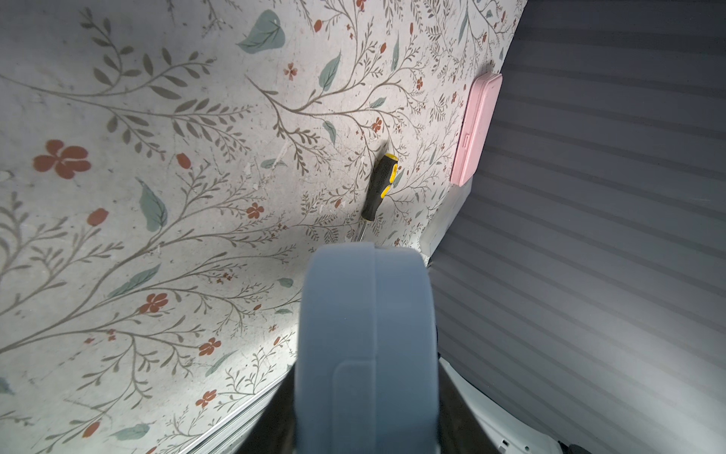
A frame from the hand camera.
<question>How far ahead of your fingertips is the screwdriver @ <384, 172>, counting only the way the gripper faces in centimeters?</question>
<answer>In the gripper's forward direction, the gap from the tips to the screwdriver @ <384, 172> measures 23.4 centimetres.</answer>
<question>Checking alignment with the screwdriver @ <384, 172>: does the arm go left or right?</question>
<answer>From the hand's current position, the screwdriver @ <384, 172> is to the right.</answer>
<question>vertical distance from gripper axis to the screwdriver @ <384, 172> (gripper frame) in centimeters?</question>
<answer>The up/down offset of the screwdriver @ <384, 172> from the tool axis, in the end effector's frame, is 0.6 centimetres up.</answer>
